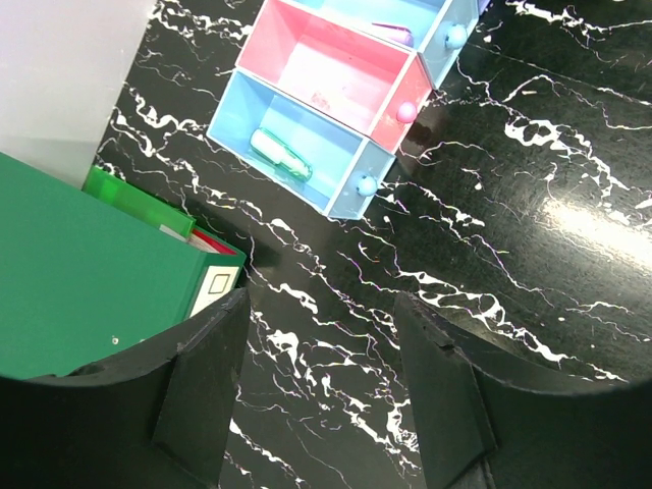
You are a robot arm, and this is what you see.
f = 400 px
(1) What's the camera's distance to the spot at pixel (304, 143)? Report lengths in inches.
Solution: 17.1 inches
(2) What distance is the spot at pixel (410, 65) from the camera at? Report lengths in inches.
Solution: 12.4 inches
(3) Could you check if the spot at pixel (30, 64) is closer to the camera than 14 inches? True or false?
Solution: false
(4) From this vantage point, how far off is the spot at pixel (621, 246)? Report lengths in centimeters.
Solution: 31.4 centimeters
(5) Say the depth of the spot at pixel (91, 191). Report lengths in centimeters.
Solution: 58.4 centimeters
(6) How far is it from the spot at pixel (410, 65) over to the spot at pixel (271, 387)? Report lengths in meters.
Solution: 0.353 meters
